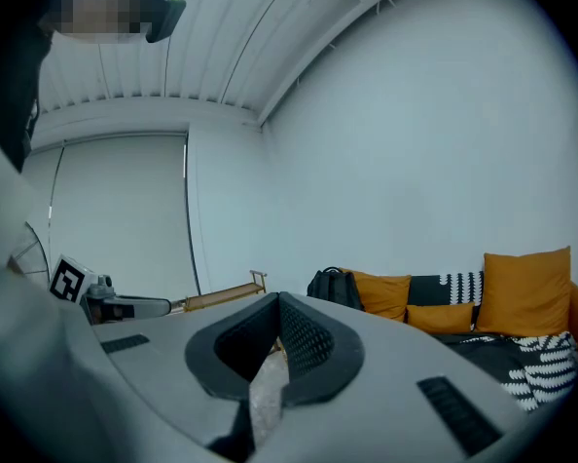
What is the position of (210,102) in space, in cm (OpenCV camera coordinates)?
(-83.2, -138.1, 113.4)

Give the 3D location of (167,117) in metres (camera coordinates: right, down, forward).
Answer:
(-1.144, -1.076, 0.909)

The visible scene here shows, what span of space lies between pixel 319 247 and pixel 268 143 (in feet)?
4.357

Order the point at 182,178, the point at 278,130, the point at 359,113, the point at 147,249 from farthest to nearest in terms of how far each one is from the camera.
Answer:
the point at 278,130
the point at 182,178
the point at 147,249
the point at 359,113

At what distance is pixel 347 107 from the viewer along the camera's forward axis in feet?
2.727

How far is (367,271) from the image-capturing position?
0.977m

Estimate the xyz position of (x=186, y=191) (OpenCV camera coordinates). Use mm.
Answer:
(-973, -373, 1186)

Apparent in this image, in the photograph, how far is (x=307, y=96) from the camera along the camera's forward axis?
106.8 centimetres

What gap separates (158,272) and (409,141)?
6.738 ft

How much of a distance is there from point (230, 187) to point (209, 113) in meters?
0.856

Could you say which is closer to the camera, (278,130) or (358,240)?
(358,240)

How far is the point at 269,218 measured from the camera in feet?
5.046

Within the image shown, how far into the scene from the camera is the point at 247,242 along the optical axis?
1373 mm

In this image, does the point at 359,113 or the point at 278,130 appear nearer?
the point at 359,113

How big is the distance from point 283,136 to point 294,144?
21.1cm

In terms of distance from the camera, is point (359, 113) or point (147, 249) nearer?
point (359, 113)

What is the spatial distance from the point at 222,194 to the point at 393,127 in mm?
1408

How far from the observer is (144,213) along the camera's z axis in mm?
965

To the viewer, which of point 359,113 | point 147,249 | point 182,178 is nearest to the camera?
point 359,113

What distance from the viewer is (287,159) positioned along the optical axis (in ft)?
4.671

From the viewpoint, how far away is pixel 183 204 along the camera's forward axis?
118.0 centimetres

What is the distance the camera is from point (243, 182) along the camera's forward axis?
139.4 centimetres

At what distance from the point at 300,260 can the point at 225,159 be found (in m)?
1.286
